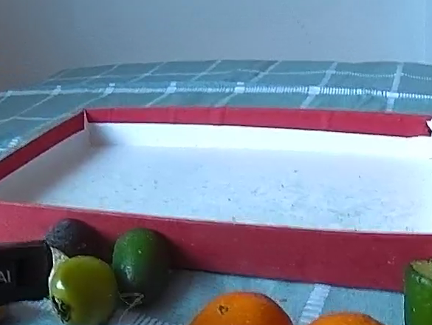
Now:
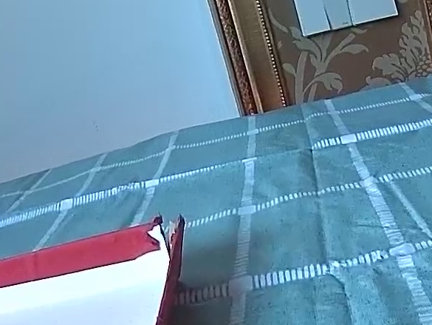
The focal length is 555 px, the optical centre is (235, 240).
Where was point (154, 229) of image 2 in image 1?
[431, 120]
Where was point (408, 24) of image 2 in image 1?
out of view
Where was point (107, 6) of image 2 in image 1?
out of view
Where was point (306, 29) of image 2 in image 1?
out of view
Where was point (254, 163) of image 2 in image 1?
out of view
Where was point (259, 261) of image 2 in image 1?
out of view
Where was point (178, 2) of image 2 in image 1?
out of view
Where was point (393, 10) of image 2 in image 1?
out of view
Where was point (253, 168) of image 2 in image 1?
out of view
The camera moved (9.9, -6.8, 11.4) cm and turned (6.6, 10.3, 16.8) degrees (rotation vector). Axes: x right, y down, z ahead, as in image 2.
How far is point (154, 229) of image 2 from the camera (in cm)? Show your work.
Same point in image 1: (431, 120)
Lens distortion: too large to triangulate
Depth by eye ~ 32.3 cm
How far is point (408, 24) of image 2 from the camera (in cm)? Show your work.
Same point in image 1: out of view, so can't triangulate
Depth by eye ~ 87.2 cm
